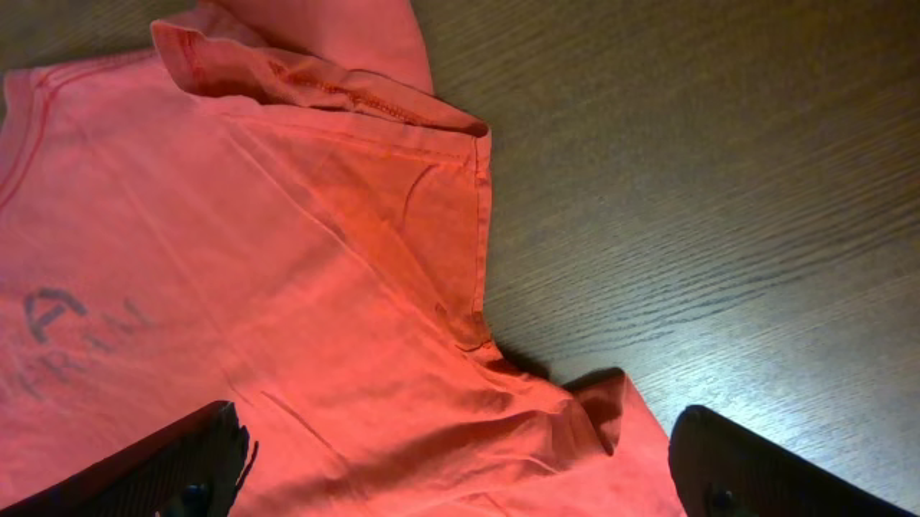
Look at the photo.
hmm, the T-shirt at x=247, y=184... left of my hand or right? left
How much further along its pointing direction must the tool tip go to reach the level of the T-shirt? Measure in m. 0.194m
